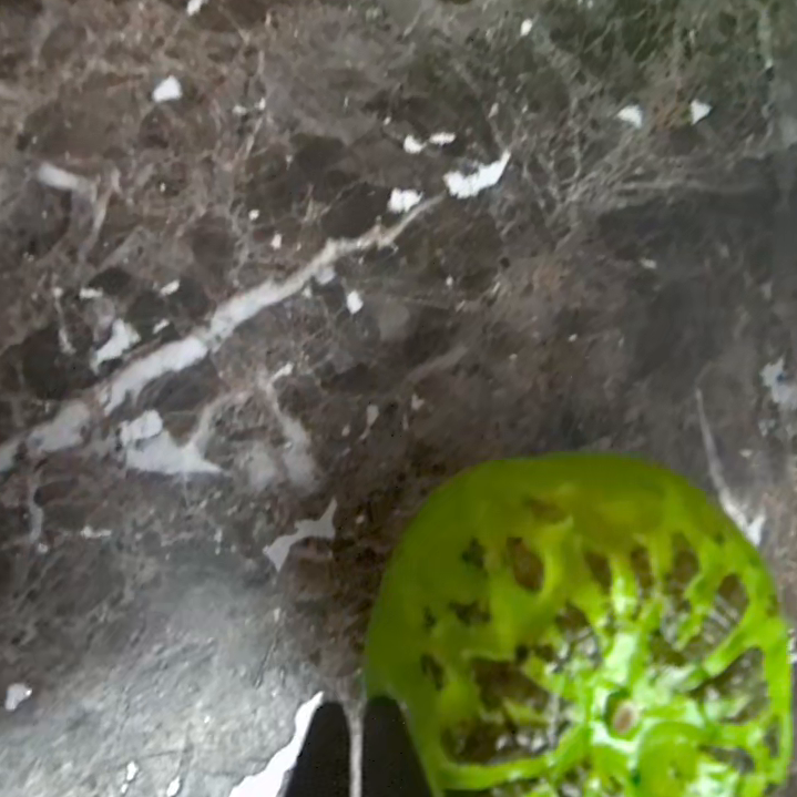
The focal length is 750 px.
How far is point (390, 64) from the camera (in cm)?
18.3
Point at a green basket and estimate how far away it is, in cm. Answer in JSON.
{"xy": [579, 672], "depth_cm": 11.4}
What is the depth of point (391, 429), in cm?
17.5
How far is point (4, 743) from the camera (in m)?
0.137
